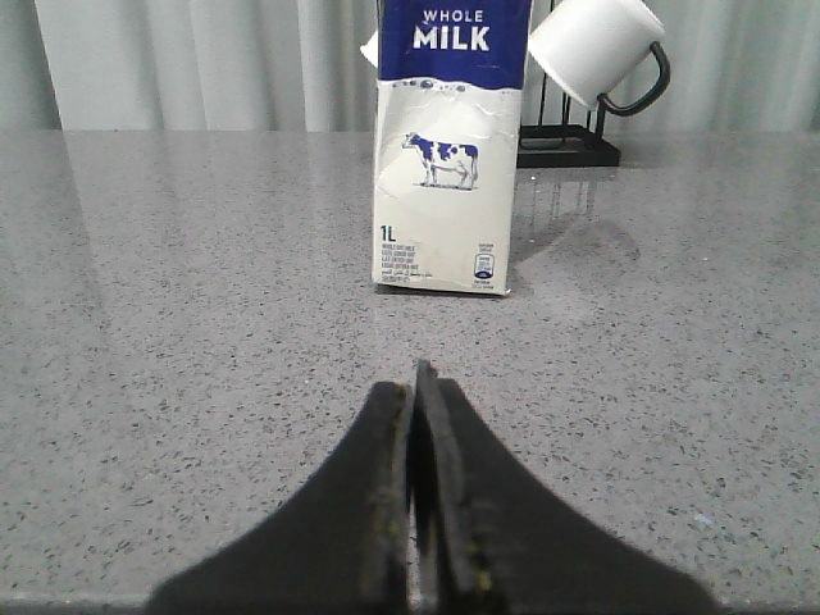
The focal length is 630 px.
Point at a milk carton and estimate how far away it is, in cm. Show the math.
Location: (451, 54)
Endpoints: (375, 137), (516, 147)
Size in the image = √((516 − 375)² + (147 − 137)²) = 141 px
Real size ≈ 7.1 cm
Distance = focal length × real size / size in the image = 630 × 7.1 / 141 = 31.7 cm
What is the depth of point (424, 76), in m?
0.304
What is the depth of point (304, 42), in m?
0.722
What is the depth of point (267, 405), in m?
0.261
